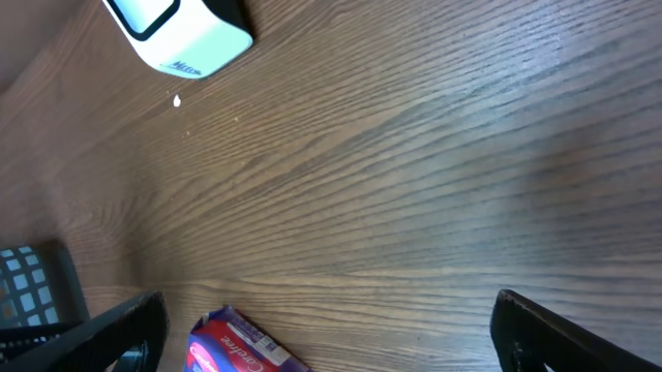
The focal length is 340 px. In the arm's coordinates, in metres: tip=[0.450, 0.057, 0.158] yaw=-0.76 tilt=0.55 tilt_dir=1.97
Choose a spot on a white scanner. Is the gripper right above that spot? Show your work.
White scanner: at (187, 34)
Spot straight below the gripper: (445, 190)
Gap right in the image ≈ -0.192 m
Gap up in the image ≈ 0.112 m
Image right, in the arm's axes = (cos(yaw), sin(yaw)) = (cos(-0.76), sin(-0.76)) = (0.725, -0.689)
Image up, in the arm's axes = (-sin(yaw), cos(yaw)) = (0.689, 0.725)
Move = gap right × image right + gap up × image up = -0.192 × (0.725, -0.689) + 0.112 × (0.689, 0.725) = (-0.062, 0.213) m
Goal = tip + move = (0.450, 0.057) + (-0.062, 0.213) = (0.388, 0.270) m
Length of the move = √((-0.062)² + 0.213²) = 0.222 m
Lined up (within 0.02 m)? 0.222 ≥ 0.02, so no
